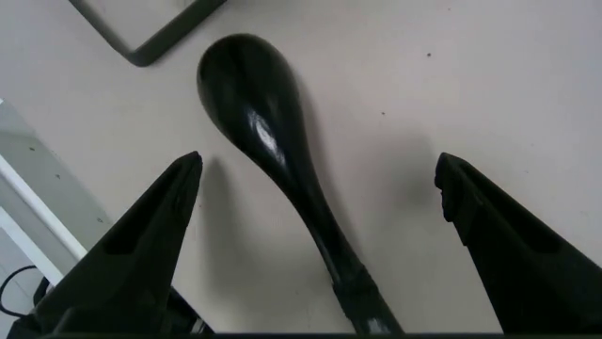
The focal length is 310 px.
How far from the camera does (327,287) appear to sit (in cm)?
12.6

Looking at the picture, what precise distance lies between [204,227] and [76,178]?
0.06 meters

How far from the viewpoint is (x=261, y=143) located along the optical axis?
0.11 m

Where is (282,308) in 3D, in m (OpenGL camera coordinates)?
(-0.007, -0.056, -0.124)

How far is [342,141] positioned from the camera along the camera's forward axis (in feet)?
0.43

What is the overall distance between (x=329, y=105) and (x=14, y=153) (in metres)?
0.53

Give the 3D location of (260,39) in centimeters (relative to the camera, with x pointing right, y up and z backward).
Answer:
(-1.5, 5.0, -11.6)

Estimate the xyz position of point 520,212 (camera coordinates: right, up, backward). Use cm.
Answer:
(6.2, -1.2, -8.5)

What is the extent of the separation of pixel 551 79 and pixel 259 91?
0.13m

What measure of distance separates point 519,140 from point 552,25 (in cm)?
5.7

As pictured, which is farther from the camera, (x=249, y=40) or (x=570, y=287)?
(x=249, y=40)

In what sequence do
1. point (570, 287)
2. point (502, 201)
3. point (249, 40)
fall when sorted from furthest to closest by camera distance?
point (249, 40) → point (502, 201) → point (570, 287)

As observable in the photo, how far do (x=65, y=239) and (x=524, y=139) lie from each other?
50.2cm

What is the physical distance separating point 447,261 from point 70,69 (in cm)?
18.1

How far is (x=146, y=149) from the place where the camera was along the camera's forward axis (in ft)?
0.42

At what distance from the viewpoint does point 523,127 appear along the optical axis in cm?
13.3

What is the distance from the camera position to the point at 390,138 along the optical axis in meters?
0.13

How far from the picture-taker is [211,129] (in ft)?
0.43

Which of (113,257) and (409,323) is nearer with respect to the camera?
(113,257)

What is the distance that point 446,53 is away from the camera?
135mm

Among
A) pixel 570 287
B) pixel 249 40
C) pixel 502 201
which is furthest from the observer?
pixel 249 40

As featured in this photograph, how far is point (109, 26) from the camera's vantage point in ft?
0.42

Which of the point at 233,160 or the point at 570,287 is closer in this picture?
the point at 570,287
